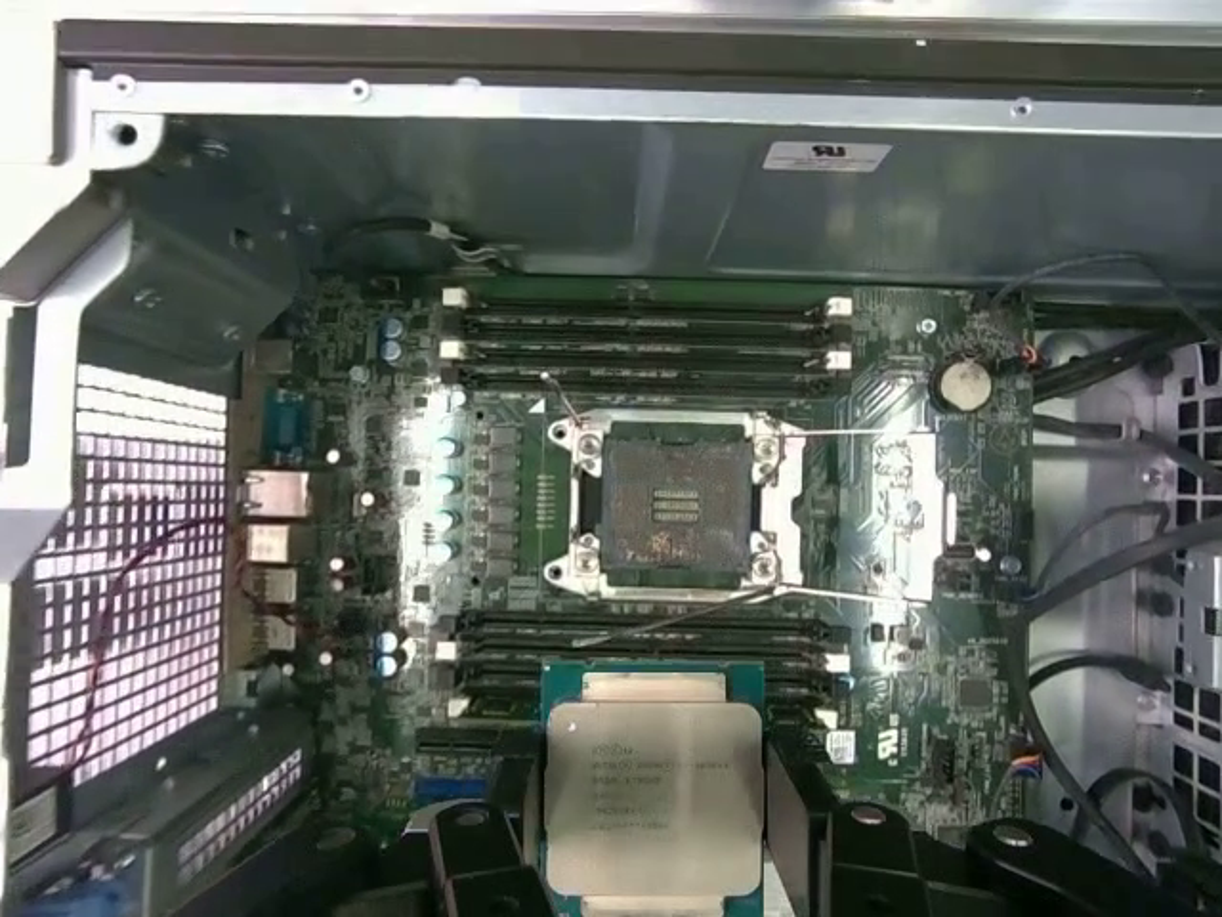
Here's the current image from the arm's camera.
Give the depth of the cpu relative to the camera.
around 5.7 inches
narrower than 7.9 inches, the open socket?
yes
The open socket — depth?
around 11.9 inches
